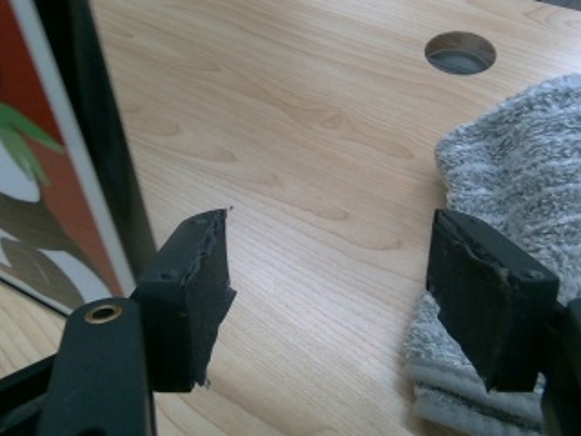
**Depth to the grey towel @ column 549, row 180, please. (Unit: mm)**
153 millimeters

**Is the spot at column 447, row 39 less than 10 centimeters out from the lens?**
no

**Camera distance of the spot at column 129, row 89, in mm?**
303 millimeters

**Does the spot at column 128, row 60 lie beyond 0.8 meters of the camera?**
no

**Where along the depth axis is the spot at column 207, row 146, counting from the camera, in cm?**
26.3 centimeters

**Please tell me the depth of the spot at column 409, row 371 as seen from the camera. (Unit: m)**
0.159 meters

